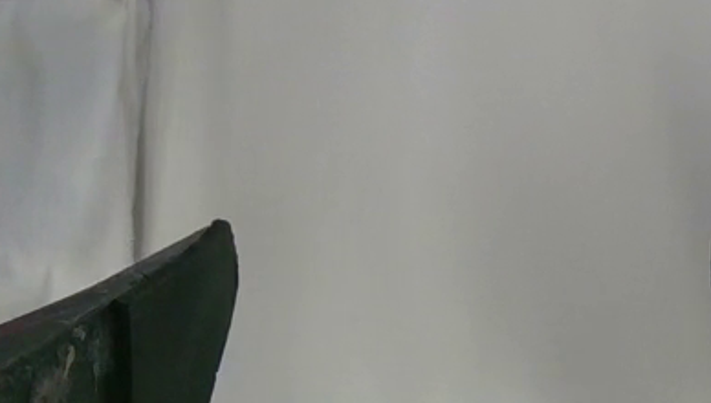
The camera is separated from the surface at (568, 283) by 0.317 m.
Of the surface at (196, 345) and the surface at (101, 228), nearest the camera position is the surface at (196, 345).
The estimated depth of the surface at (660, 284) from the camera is 0.292 m.
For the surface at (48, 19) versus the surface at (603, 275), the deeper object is the surface at (48, 19).
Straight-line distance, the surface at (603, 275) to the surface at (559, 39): 0.106 m.
